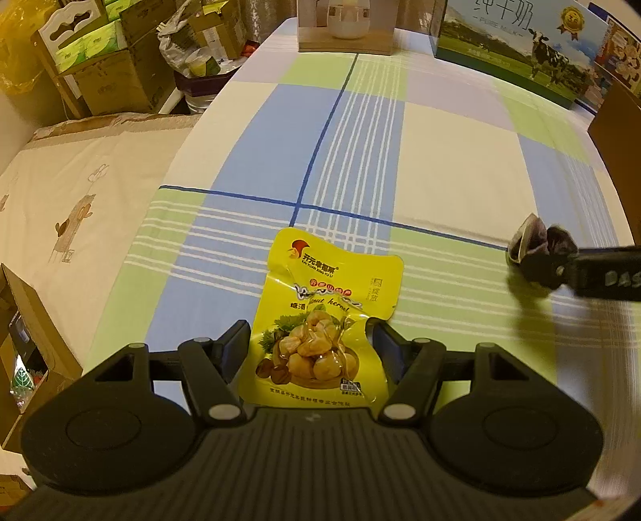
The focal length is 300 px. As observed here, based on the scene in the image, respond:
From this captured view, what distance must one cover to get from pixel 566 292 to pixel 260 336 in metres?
0.244

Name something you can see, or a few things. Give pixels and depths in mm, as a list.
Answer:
- yellow snack pouch [327,321]: 148 mm

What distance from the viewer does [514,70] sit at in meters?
0.325

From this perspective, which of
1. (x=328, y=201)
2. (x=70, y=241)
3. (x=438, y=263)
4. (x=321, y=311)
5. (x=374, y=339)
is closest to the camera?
(x=374, y=339)

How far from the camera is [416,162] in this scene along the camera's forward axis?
0.807 ft

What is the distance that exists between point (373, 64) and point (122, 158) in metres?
0.666

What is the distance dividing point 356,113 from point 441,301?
0.662 ft

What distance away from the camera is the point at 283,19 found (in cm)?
106.3

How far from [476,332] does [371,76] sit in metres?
0.311

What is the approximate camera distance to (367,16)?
29.5cm

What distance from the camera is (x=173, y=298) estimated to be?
0.185 metres

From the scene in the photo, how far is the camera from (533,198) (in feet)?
0.756

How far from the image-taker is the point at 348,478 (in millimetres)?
42

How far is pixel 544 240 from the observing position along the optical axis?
0.171 metres

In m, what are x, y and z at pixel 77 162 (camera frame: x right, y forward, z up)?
(-0.717, 0.664, 0.279)

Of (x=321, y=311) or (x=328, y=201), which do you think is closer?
(x=321, y=311)

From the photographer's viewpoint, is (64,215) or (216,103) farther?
(64,215)

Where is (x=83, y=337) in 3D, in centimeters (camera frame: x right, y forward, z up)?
(-43.5, 42.6, -15.5)
